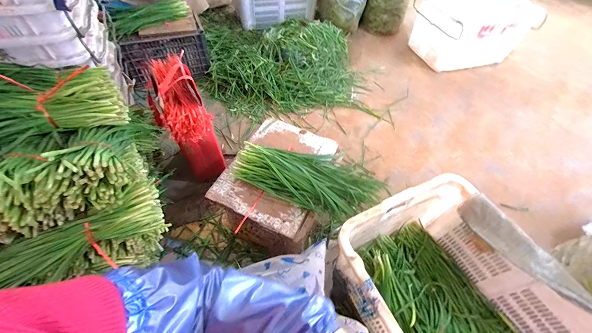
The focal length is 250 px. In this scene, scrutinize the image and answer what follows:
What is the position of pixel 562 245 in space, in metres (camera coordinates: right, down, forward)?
(0.851, 0.252, 0.809)

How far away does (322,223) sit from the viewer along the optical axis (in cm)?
101.3

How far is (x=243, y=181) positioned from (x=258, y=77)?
0.782 metres

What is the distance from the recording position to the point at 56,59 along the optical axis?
721 millimetres

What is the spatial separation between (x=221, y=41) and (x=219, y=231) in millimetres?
1271

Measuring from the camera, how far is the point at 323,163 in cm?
87.4

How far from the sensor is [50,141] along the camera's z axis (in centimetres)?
51.1

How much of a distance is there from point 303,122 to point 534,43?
1.718 m

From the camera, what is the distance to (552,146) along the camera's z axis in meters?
1.280

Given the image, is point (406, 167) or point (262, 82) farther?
point (262, 82)

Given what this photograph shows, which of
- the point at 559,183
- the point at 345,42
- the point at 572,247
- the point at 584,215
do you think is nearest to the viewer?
the point at 572,247

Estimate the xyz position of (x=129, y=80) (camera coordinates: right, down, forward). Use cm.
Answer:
(-67.9, -35.0, 103.6)

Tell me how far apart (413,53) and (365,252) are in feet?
4.840

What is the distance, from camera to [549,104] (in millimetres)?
1470

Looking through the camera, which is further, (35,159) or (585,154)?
(585,154)

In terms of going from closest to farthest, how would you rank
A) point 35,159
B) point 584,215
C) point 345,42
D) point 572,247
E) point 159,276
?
point 159,276
point 35,159
point 572,247
point 584,215
point 345,42

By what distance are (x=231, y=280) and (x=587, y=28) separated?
2921mm

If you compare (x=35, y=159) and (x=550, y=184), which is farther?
(x=550, y=184)

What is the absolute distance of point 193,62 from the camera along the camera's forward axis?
142.1 cm

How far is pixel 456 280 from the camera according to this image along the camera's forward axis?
82.5 centimetres

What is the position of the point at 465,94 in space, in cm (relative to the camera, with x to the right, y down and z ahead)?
(101.3, -42.6, 151.1)

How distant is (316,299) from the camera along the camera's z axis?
311 mm

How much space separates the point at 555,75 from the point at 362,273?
1.967m
